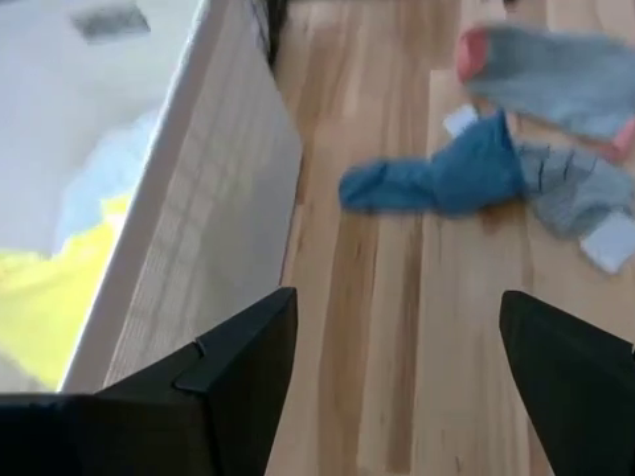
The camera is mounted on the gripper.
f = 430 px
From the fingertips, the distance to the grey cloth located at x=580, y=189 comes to 32.7 cm.
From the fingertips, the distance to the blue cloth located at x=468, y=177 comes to 30.6 cm.
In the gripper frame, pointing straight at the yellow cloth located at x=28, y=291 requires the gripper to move down.
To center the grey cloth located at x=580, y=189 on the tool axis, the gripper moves 18.1 cm to the right and 2.9 cm down.
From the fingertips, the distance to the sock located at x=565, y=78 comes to 42.2 cm.
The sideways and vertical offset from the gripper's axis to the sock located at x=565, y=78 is 19.7 cm to the right and 6.4 cm up.
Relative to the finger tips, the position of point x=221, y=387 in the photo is lower.
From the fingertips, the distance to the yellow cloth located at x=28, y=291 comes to 29.4 cm.
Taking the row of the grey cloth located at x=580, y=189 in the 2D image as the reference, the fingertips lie below it.
